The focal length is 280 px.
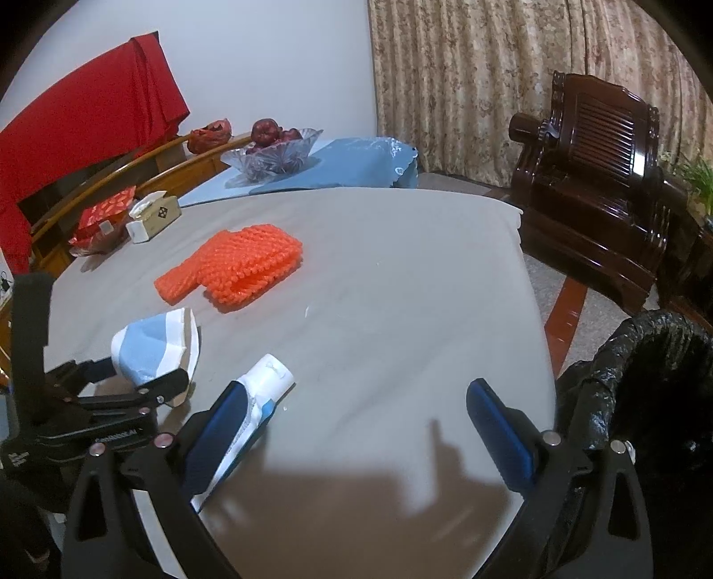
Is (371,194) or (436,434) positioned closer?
(436,434)

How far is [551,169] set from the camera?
1.006 metres

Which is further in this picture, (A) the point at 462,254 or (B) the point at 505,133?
(B) the point at 505,133

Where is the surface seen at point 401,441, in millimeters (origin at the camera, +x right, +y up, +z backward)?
(26, -81, -145)

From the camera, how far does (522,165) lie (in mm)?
921

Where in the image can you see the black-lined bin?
(646, 379)

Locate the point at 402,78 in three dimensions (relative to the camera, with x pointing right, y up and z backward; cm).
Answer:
(37.6, 187.8, -168.3)

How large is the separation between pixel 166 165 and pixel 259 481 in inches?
56.77

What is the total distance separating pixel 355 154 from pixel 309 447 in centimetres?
72.8

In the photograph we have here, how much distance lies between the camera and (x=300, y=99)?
1.556 metres

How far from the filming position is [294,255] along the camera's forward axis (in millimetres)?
271

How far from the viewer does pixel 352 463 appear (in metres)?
0.138

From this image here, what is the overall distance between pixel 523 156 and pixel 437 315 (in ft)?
3.844

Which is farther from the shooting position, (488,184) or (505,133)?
(488,184)

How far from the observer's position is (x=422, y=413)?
0.513 feet

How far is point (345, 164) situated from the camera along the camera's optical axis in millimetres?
598

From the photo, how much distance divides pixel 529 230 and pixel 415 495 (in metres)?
1.230

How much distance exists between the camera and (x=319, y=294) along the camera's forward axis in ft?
0.825
